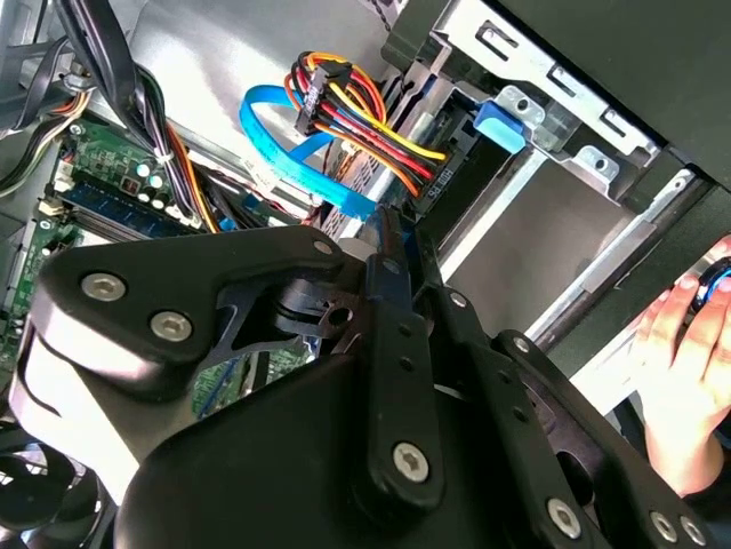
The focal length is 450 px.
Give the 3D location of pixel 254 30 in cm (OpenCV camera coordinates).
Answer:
(-6.5, -14.2, 26.5)

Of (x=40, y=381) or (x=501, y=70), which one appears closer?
(x=40, y=381)

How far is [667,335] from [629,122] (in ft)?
0.980

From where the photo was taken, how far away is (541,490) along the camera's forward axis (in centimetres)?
7.1

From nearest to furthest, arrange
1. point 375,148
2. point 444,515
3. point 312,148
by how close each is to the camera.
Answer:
point 444,515 → point 375,148 → point 312,148

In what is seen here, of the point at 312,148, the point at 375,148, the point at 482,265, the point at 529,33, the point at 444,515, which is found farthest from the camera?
the point at 482,265

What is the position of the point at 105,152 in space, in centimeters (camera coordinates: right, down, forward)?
(-16.1, -7.3, 27.9)

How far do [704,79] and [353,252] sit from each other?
4.30 inches

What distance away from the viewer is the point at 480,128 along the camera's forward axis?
14.1cm

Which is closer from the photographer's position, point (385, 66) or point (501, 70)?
point (501, 70)

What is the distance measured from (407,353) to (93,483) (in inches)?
13.18

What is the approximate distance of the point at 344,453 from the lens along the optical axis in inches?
2.81

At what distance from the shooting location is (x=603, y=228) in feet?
0.607

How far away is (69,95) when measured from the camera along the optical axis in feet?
0.790

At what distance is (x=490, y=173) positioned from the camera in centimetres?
15.8

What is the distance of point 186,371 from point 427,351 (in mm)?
46

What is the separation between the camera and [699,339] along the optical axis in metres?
0.343

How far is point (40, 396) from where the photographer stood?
7.6 centimetres

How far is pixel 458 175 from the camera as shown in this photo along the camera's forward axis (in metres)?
0.157

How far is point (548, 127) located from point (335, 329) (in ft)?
0.315

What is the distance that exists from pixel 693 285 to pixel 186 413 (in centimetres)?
40.0

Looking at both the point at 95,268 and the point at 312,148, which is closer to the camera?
the point at 95,268

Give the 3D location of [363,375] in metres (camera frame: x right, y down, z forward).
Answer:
(0.000, 0.019, 0.083)
